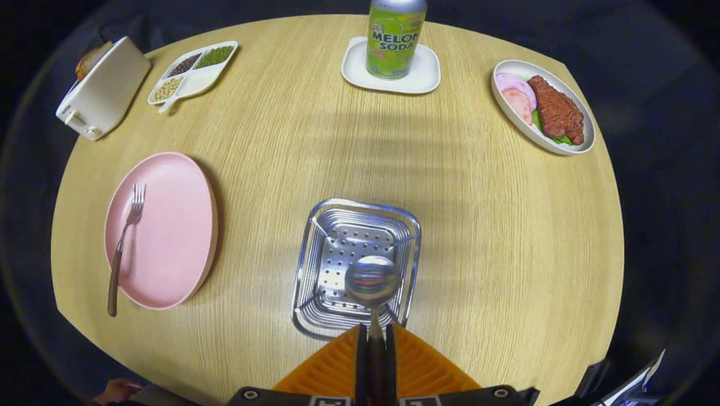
Operator: i need the depth for the divided snack tray located at <191, 73>
Robot: 32.8 cm
Operator: does the white coaster located at <423, 77> sit closer to the lens than the spot at pixel <291, 317> does
Robot: no
Operator: How far does the camera sit from the round wooden table located at <499, 244>?
Robot: 25.7 cm
Operator: how far is the spot at pixel <564, 317> from the round wooden table located at <499, 244> in real life
Robot: 16.0 cm
Operator: Estimate the camera's range to the metal cutlery holder located at <319, 244>.
Robot: 25.8 cm
Operator: Estimate the distance between the camera and the pink plate located at <176, 232>.
Robot: 25.8 cm
Operator: distance between the pink plate located at <176, 232> and the divided snack tray located at <191, 73>?
Robot: 31.7 cm
